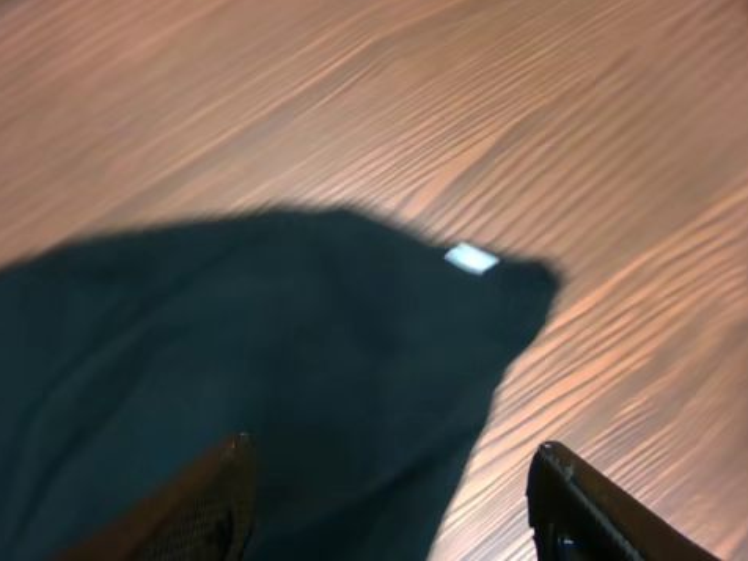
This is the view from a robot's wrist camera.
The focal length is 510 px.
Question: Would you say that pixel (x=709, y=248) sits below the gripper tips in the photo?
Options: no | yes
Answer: no

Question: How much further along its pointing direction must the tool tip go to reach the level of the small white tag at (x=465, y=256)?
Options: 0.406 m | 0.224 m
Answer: 0.224 m

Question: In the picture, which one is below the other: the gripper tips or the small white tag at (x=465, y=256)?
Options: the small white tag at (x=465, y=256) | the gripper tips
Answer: the gripper tips

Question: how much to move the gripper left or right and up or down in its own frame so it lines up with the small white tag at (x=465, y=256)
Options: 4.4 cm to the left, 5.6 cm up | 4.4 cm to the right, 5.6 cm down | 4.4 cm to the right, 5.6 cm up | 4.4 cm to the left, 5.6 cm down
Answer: 4.4 cm to the right, 5.6 cm down

